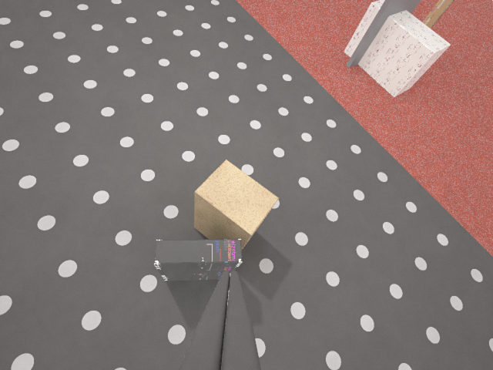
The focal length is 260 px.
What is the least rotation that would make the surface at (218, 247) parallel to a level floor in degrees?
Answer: 0
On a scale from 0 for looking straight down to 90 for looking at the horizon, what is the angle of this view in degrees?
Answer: 29
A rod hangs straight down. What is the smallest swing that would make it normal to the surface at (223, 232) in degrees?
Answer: 90
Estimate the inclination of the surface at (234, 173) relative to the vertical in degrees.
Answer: 90
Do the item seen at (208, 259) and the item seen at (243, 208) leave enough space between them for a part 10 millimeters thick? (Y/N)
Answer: N
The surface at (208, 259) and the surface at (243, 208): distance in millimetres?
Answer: 46
